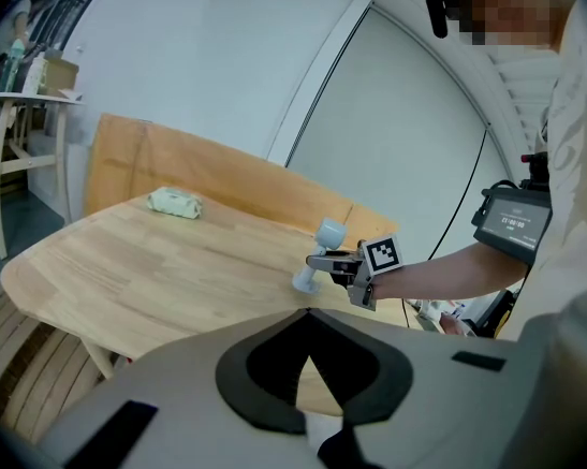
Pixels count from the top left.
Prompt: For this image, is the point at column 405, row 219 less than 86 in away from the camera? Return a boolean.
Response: True

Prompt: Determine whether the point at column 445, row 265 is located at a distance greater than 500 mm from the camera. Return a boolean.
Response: False

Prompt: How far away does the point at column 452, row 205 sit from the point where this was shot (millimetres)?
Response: 1236 mm

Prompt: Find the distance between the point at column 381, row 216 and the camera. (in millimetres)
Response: 949 mm

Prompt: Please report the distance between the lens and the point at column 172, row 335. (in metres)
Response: 0.187 m

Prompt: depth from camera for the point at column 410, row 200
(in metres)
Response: 1.183 m

